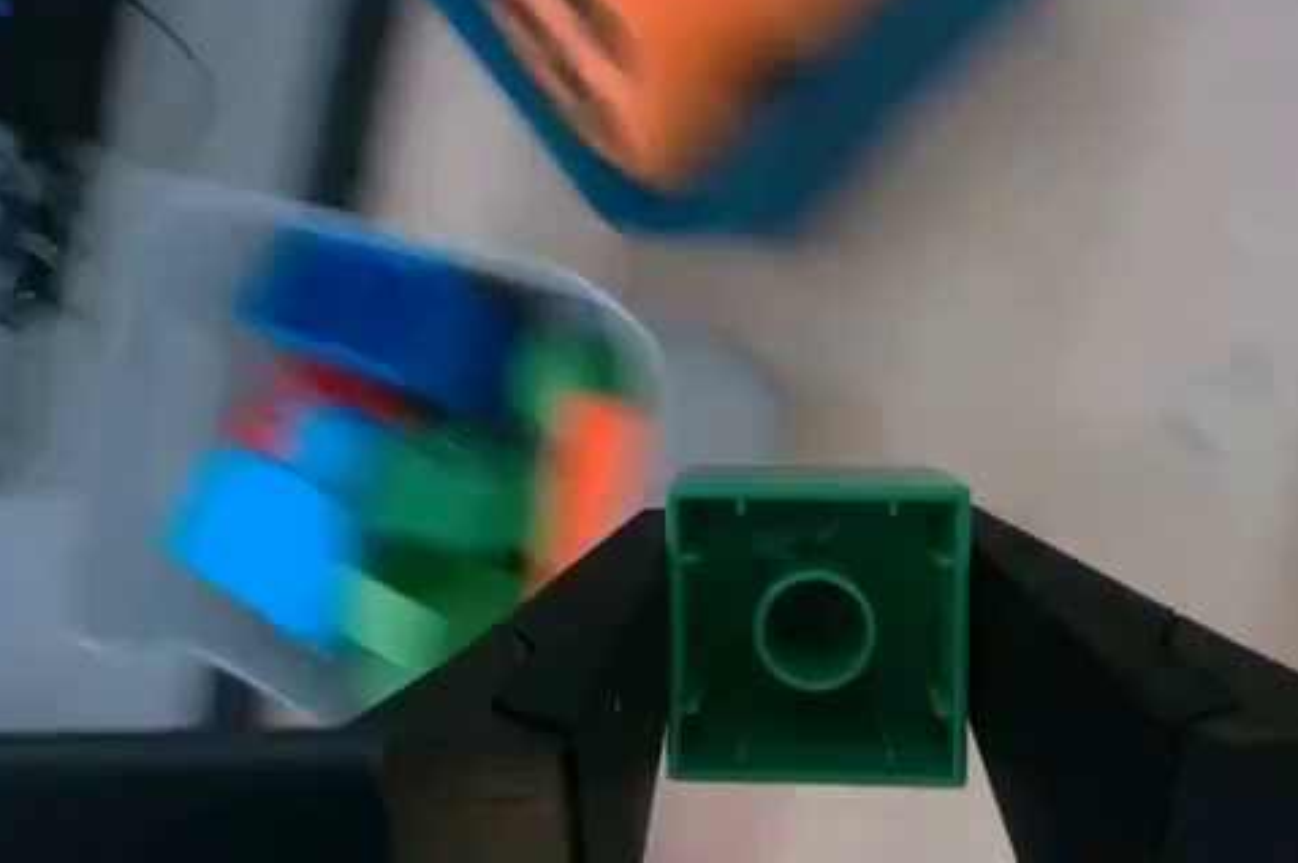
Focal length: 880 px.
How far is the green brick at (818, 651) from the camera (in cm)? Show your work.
Physical span ≈ 3.2 cm
Opposite edges: (818, 470), (818, 782)
Span in the image = 782 - 470 = 312 px
Depth = focal length × physical span / span in the image = 880 × 3.2 / 312 = 9.0 cm
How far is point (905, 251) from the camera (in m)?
0.223
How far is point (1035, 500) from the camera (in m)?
0.206
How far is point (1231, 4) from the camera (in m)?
0.192
